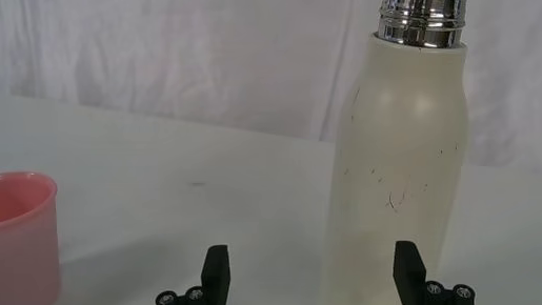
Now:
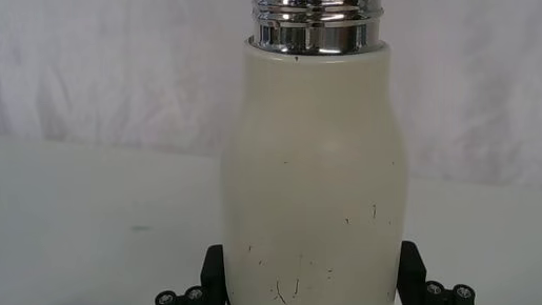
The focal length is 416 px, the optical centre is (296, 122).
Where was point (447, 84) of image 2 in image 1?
hidden
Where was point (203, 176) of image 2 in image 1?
[240, 145]
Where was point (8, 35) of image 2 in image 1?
[54, 6]
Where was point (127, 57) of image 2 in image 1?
[168, 34]
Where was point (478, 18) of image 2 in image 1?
[488, 22]
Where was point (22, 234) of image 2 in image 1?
[93, 183]
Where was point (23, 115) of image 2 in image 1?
[61, 81]
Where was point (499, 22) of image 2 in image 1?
[506, 26]
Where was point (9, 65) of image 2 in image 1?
[52, 34]
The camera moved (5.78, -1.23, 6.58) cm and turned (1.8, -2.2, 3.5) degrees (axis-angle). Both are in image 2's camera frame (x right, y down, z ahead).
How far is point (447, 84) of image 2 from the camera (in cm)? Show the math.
In image 1: hidden, so can't triangulate
Depth ≈ 49.8 cm
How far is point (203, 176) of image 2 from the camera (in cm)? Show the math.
In image 1: (240, 145)
Lens distortion: small
With the camera's turn undone = (240, 145) rotated by (-1.8, 2.2, -3.5) degrees = (258, 161)
Parallax in x = 258 - 203 = 55 px
Pixels from centre = 258 - 296 = -38 px
Depth = (focal length · move right - pixels from centre · move ahead) / parallax = (416 · 5.78 - (-38) · 6.58) / 55 = (2404.48 - (-250.04)) / 55 = 2654.52 / 55 = 48.3 cm
